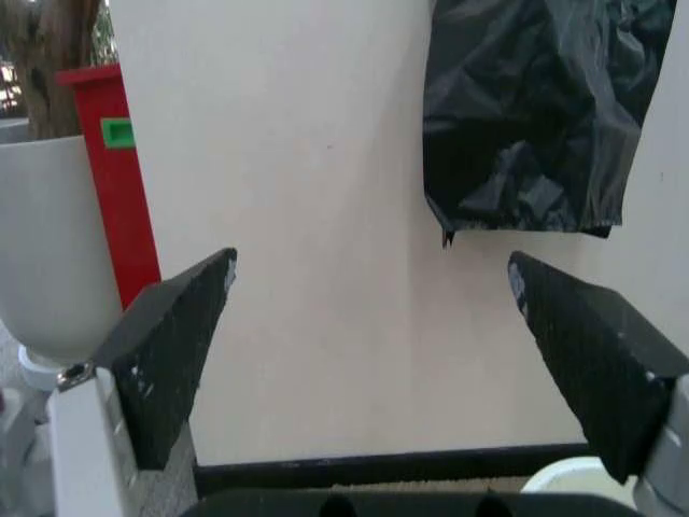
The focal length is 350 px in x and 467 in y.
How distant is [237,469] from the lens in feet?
2.179

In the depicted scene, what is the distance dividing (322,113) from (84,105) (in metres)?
0.455

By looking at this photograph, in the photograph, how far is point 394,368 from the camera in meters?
0.608

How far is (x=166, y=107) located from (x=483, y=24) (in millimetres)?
412

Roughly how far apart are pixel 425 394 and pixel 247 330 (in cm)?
32.4

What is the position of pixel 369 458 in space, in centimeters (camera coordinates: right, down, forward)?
(5.3, 28.3, 66.3)

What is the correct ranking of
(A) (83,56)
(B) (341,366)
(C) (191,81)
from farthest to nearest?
(A) (83,56)
(B) (341,366)
(C) (191,81)

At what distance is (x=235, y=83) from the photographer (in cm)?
47.6

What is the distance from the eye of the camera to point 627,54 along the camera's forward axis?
0.380 metres

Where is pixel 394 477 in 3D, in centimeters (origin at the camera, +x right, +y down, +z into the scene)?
(10.1, 31.5, 67.2)

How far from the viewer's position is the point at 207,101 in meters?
0.483

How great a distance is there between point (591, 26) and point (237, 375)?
60.1 centimetres

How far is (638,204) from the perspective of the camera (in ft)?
1.728

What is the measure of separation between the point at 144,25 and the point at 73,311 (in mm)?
545

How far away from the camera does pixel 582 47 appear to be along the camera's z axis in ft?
1.123

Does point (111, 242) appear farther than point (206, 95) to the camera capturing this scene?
Yes

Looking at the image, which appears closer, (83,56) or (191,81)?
(191,81)

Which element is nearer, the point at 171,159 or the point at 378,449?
the point at 171,159

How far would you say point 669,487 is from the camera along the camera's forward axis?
7.5 centimetres

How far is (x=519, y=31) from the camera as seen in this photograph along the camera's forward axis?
1.114 ft

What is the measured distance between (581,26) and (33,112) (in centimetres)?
102.3

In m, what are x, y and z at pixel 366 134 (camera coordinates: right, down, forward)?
(0.035, -0.133, 0.495)

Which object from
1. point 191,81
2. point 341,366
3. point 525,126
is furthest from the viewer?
point 341,366
